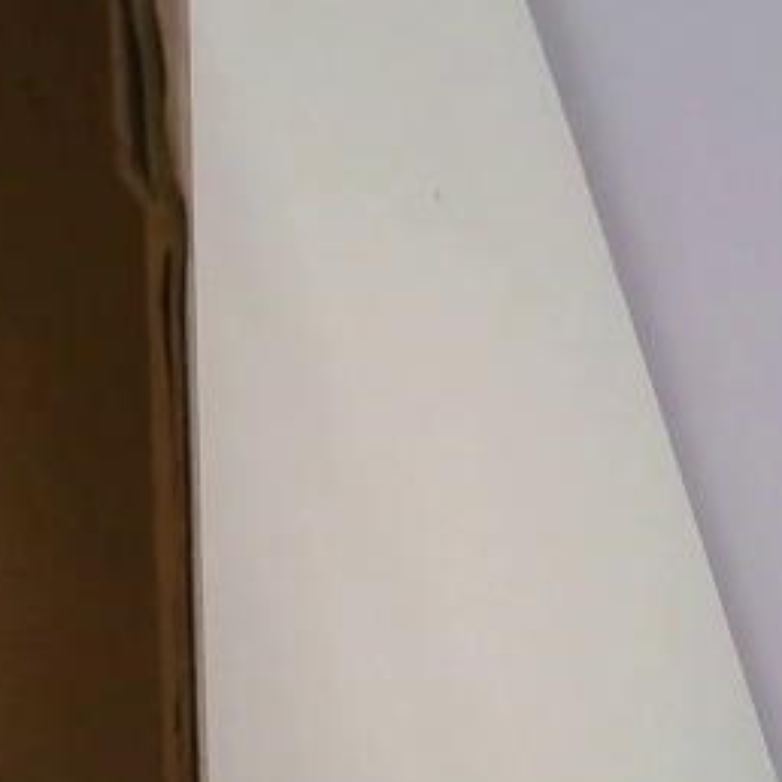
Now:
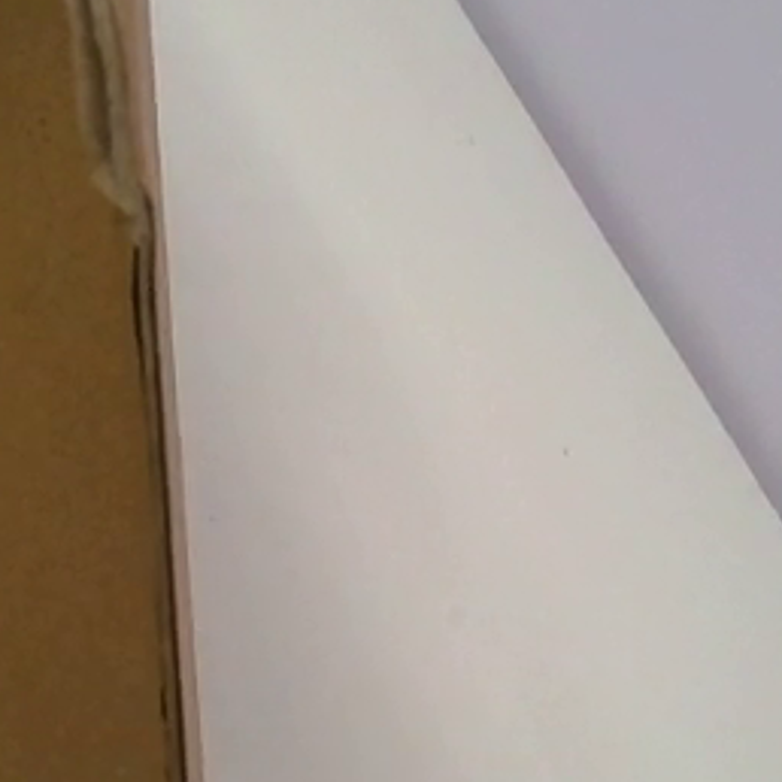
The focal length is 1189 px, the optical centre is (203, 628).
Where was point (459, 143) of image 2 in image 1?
out of view
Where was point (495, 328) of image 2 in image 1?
[379, 23]
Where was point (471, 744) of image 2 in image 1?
[300, 535]
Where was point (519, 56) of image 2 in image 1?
out of view
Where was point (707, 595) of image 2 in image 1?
[550, 387]
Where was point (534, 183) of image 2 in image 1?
out of view
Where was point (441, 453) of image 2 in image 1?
[304, 170]
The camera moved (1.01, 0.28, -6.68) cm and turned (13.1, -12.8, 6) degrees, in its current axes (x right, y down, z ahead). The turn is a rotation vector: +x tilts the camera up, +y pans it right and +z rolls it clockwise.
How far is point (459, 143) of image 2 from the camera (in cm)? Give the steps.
Match in image 1: out of view, so can't triangulate
Depth ≈ 44.8 cm
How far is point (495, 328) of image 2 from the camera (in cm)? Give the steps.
Match in image 1: (379, 23)
Lens distortion: small
With the camera's turn undone = (379, 23) rotated by (-13.1, 12.8, -6) degrees = (587, 286)
Shift in x = 587 - 495 = 92 px
Pixels from centre = 587 - 203 = 384 px
Depth = (focal length * move right - pixels from centre * move ahead) / shift = (1189 * 1.01 - 384 * (-6.68)) / 92 = (1200.89 - (-2565.12)) / 92 = 3766.01 / 92 = 40.9 cm
